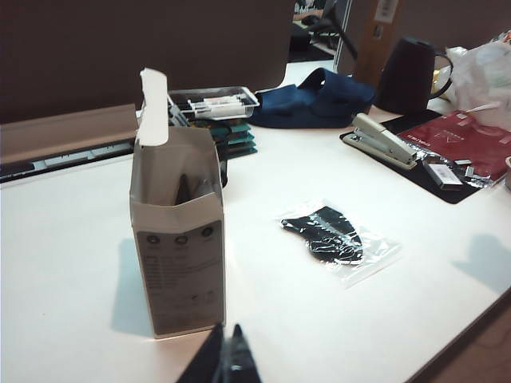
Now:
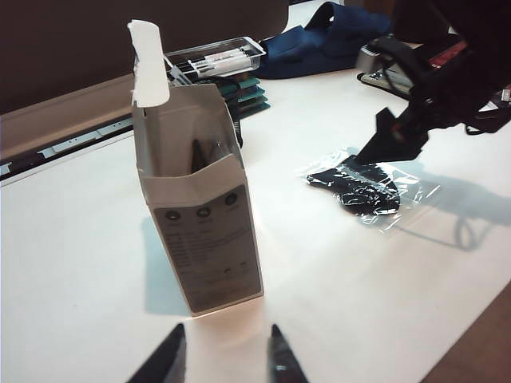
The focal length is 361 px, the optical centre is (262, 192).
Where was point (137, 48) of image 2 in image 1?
[146, 94]
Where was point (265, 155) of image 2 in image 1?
[246, 196]
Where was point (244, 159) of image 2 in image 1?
[225, 197]
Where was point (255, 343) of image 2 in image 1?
hidden
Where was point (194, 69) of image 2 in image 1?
[192, 109]
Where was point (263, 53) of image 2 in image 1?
[257, 104]
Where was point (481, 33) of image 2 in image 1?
moved
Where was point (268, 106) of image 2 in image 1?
[256, 151]
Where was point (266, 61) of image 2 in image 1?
[259, 110]
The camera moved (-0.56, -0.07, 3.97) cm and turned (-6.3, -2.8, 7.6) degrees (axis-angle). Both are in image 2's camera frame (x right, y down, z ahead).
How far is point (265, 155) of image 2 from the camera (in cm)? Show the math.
Same point in image 1: (246, 196)
Lens distortion: small
Without the rotation = (246, 196) rotated by (6.3, 2.8, -7.6) degrees = (262, 157)
Shift in x = 262 - 265 = -3 px, too small to triangulate
Depth ≈ 57.7 cm
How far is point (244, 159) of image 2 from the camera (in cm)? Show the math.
Same point in image 1: (225, 197)
Lens distortion: small
Without the rotation = (225, 197) rotated by (6.3, 2.8, -7.6) degrees = (241, 161)
Shift in x = 241 - 244 = -3 px, too small to triangulate
Depth ≈ 57.3 cm
